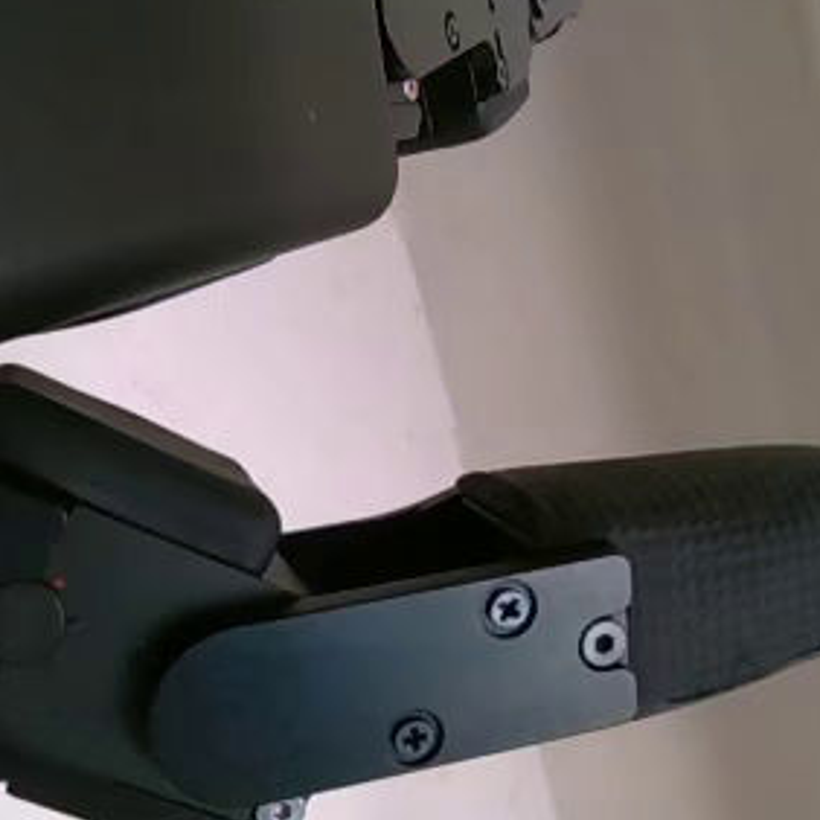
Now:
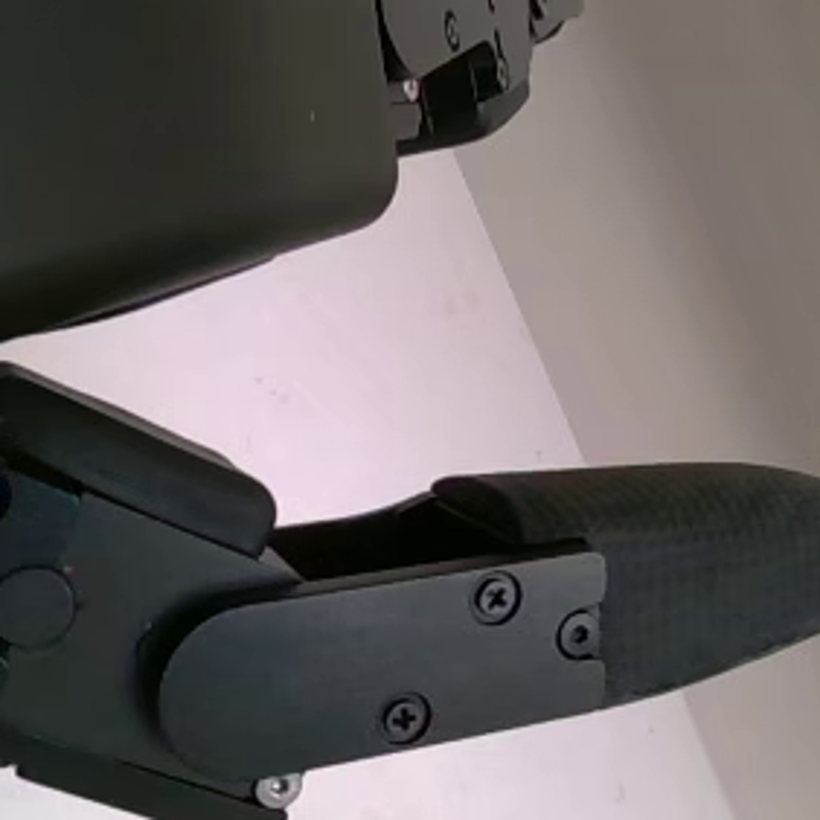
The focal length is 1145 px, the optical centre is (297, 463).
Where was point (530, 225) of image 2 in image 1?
[440, 202]
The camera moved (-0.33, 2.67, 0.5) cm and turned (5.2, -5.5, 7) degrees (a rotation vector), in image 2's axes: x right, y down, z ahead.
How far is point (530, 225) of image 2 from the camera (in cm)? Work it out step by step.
In image 1: (440, 202)
Lens distortion: small
Corrected for the turn = (440, 202) rotated by (-5.2, 5.5, -7) degrees = (523, 284)
Parallax in y = 284 − 225 = 59 px
Pixels from centre = 284 − 463 = -179 px
Depth = (focal length × move down − pixels from centre × move ahead) / parallax = (1145 × 2.67 − (-179) × 0.5) / 59 = (3057.15 − (-89.5)) / 59 = 3146.65 / 59 = 53.3 cm
